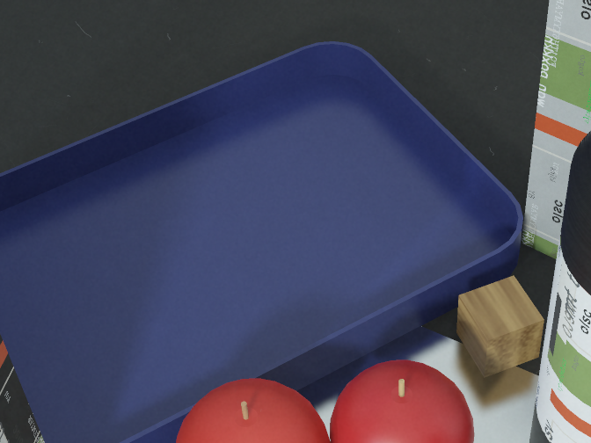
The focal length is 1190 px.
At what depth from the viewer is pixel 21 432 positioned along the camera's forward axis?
1.548 feet

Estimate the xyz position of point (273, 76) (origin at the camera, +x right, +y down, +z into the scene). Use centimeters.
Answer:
(-1.3, -9.0, 73.3)

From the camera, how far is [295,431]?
0.509 meters

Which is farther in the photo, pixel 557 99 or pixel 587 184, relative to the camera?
pixel 557 99

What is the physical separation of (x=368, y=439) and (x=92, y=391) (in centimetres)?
16.0

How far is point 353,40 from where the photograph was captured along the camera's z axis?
778 millimetres

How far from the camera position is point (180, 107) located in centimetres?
71.0

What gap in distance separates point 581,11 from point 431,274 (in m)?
0.175

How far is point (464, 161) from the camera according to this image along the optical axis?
2.187ft

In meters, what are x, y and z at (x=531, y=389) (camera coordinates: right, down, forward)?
(0.117, 0.083, 0.585)

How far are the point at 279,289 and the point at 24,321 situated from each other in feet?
0.446

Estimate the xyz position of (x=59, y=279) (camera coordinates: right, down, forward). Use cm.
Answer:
(-12.9, 3.2, 65.1)

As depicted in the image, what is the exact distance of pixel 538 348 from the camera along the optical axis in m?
0.592

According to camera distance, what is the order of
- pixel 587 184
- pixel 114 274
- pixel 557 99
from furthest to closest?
pixel 114 274
pixel 557 99
pixel 587 184

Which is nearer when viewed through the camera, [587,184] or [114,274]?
[587,184]

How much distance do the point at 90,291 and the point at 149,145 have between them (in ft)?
0.370

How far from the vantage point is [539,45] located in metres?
0.763

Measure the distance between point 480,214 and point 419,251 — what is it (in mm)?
44

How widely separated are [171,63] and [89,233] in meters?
0.153

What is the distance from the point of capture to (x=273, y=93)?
2.435 ft

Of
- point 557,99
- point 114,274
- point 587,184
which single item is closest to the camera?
point 587,184

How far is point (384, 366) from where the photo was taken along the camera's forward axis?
53.4 centimetres

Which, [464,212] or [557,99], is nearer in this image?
[557,99]
